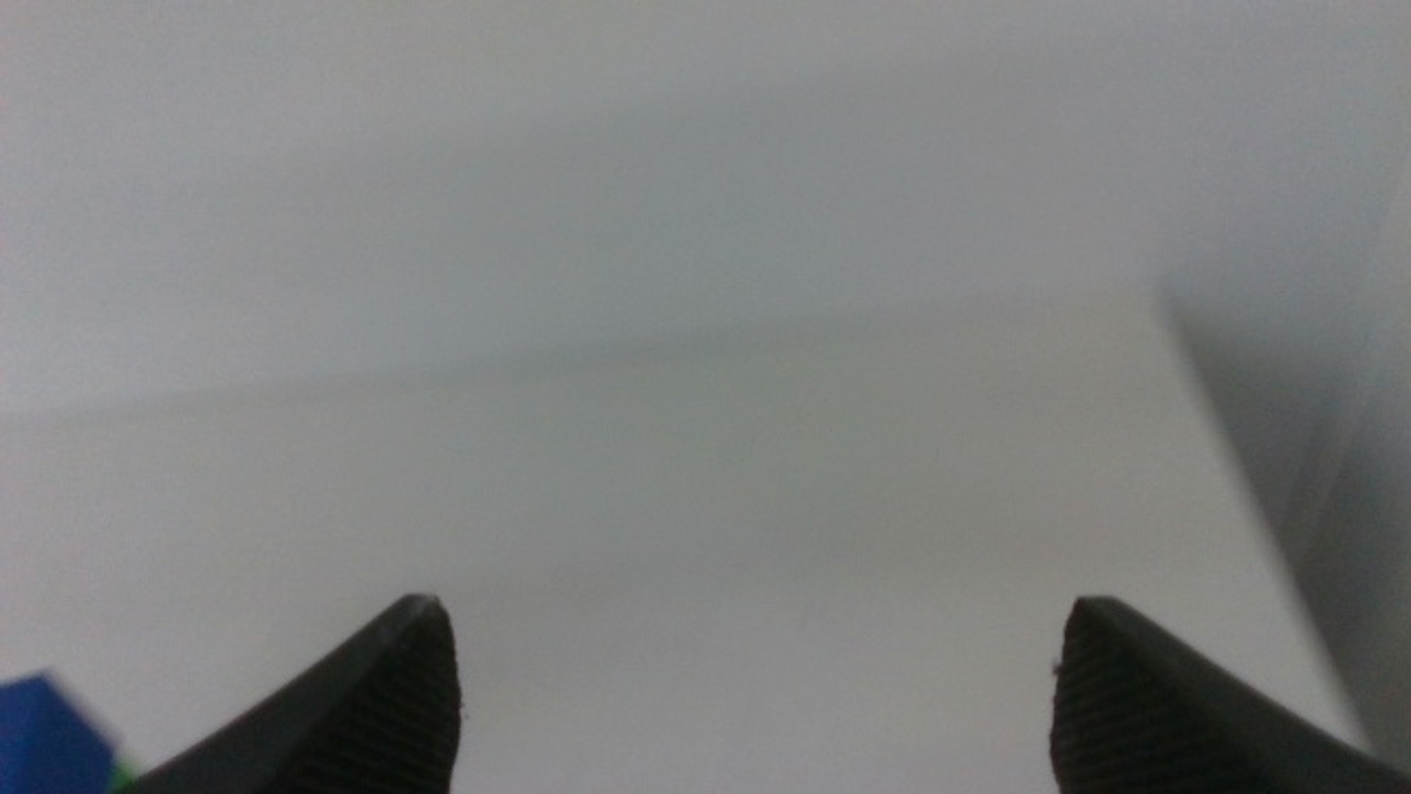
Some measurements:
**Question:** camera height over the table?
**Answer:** ~16.6 inches

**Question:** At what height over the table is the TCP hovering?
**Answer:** ~12.5 inches

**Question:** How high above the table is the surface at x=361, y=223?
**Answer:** ~5.1 inches

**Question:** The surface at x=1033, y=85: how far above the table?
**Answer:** ~6.3 inches

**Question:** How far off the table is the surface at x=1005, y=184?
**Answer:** ~3.9 inches

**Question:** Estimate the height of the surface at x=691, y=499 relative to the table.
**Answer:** ~0.0 inches

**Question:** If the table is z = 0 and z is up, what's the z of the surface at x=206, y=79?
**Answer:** ~9.1 inches

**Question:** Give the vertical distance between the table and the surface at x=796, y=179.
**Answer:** ~4.8 inches

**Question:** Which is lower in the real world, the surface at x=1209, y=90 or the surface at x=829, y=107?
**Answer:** The surface at x=1209, y=90

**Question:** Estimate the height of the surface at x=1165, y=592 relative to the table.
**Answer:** ~0.0 inches

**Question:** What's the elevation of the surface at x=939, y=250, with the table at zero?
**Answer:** ~2.3 inches

